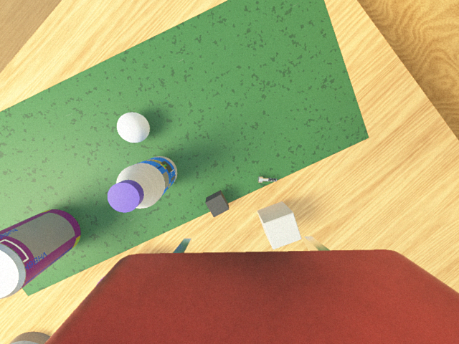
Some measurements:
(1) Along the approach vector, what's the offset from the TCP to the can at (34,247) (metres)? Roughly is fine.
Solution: 0.11 m.
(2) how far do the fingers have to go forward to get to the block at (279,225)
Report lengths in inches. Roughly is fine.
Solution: 6 in.
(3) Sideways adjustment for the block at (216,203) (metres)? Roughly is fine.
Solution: Roughly 0.03 m to the left for the block at (216,203).
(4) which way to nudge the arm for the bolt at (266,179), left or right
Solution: For the bolt at (266,179), it's right.
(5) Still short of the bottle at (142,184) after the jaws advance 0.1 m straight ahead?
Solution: no
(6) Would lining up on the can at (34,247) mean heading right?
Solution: no
